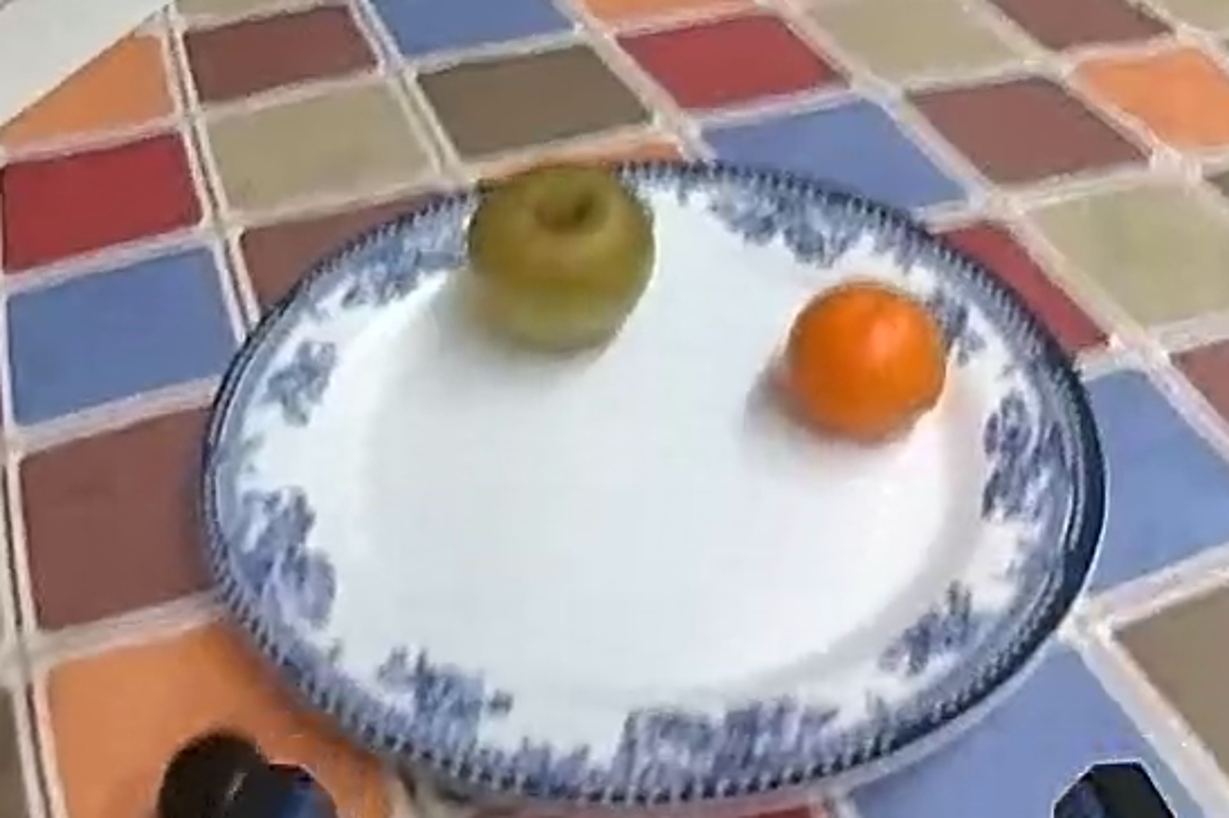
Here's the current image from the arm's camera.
Is the small orange at column 861, row 356 positioned on the right or on the left of the green apple, as seen in the image?
1: left 2: right
Answer: 2
Which horizontal direction does the green apple take toward the blue-and-white plate at column 340, row 598 in this image, right or left?
1: left 2: right
Answer: 1
Toward the blue-and-white plate at column 340, row 598, does the green apple need to move up or down in the image?
1: up 2: down
Answer: 2
vertically in the picture, does the blue-and-white plate at column 340, row 598 go down or up to reach the small orange at column 861, row 356?
1: up 2: down
Answer: 1
Is the small orange at column 861, row 356 narrow enough for fingers limited to a 80 millimetres opening?
1: Yes 2: No
Answer: 1
